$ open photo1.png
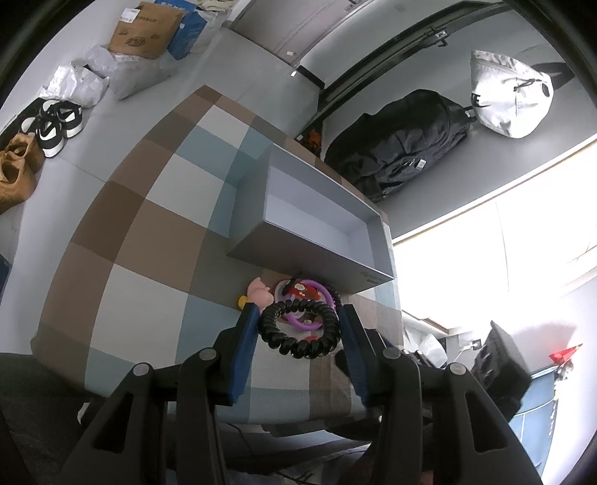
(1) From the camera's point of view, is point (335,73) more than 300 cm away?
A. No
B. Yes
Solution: A
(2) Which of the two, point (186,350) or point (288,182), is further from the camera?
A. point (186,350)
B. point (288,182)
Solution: B
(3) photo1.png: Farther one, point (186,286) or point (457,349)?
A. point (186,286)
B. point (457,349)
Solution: B
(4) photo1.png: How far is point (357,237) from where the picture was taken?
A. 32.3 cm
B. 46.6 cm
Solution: A
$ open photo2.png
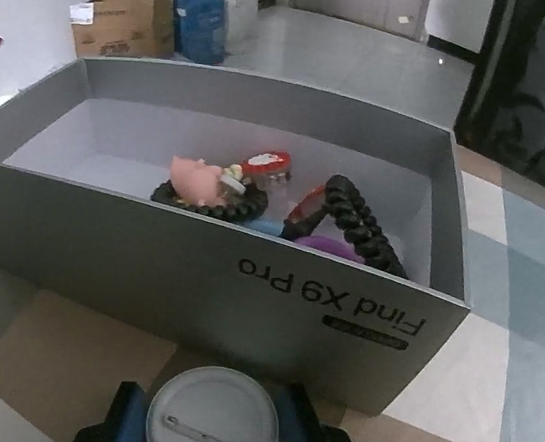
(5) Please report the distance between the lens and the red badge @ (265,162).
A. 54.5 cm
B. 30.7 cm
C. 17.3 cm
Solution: C
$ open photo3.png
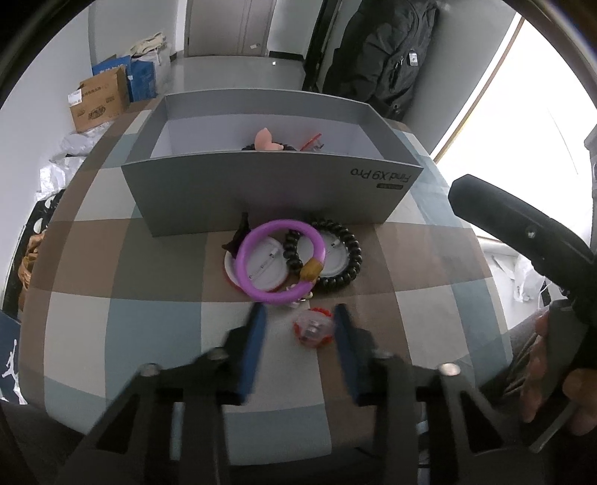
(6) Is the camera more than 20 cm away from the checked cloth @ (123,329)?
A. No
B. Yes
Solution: A
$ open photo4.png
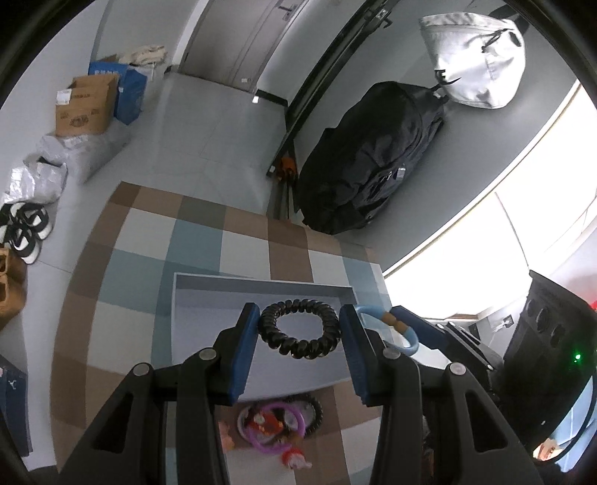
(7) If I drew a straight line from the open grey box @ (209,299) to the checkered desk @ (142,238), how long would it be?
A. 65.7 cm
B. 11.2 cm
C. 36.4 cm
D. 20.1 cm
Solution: B
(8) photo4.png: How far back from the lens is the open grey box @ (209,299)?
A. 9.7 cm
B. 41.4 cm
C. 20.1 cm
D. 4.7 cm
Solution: C
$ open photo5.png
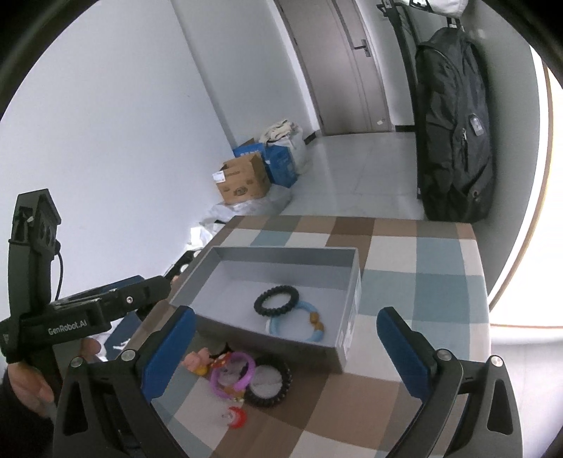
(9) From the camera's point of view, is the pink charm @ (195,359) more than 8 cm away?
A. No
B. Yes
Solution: B
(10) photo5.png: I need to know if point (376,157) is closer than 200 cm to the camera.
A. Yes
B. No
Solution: A
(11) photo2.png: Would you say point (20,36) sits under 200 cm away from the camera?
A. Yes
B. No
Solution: A
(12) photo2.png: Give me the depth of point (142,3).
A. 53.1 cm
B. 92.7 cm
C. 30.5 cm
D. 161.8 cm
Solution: B
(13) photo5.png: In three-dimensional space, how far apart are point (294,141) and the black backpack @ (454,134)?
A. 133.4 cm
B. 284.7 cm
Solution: A
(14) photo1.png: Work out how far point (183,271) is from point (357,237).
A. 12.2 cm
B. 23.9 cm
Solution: B
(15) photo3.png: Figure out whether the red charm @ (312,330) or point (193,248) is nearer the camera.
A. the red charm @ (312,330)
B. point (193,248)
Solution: A
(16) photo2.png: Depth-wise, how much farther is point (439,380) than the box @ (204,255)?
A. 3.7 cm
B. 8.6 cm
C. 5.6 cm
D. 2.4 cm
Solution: A
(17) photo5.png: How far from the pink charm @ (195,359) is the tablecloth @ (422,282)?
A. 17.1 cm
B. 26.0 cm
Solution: B
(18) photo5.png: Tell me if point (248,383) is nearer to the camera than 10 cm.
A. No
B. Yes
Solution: A
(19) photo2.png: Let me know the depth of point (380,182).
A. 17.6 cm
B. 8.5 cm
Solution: A
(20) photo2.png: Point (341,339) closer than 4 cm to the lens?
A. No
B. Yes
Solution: A
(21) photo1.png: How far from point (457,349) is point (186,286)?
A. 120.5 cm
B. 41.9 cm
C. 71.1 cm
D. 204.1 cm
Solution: D
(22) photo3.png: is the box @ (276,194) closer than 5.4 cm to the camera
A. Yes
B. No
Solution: B
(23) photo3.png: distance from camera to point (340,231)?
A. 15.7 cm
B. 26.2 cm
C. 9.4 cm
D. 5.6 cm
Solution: A
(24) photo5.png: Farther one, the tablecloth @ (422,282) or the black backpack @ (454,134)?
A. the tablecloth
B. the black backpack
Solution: B
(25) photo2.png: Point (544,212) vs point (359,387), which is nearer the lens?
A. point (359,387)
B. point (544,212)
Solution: A
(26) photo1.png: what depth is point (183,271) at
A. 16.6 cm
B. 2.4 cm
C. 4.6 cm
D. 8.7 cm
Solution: A
